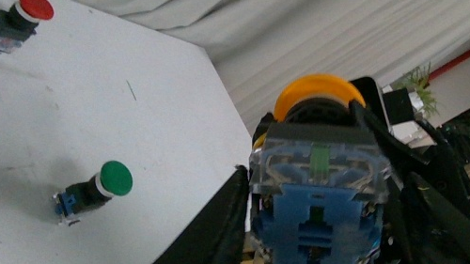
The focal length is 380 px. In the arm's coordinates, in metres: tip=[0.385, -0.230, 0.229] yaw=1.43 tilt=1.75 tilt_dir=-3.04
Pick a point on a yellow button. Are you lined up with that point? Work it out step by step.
Yellow button: pixel (317, 208)
Going straight down, the gripper lands at: (320, 169)
Offset right in the picture ≈ 0.003 m
Offset up in the picture ≈ -0.012 m
Picture right, in the arm's axes = (cos(yaw), sin(yaw)) = (cos(1.43), sin(1.43)) = (0.140, 0.990)
Picture up, in the arm's axes = (-sin(yaw), cos(yaw)) = (-0.990, 0.140)
Move = offset right × picture right + offset up × picture up = 0.003 × (0.140, 0.990) + (-0.012) × (-0.990, 0.140) = (0.012, 0.001) m
Goal = tip + move = (0.385, -0.230) + (0.012, 0.001) = (0.397, -0.229) m
Length of the move = √(0.012² + 0.001²) = 0.012 m
Lined up (within 0.02 m)? 0.012 < 0.02, so yes
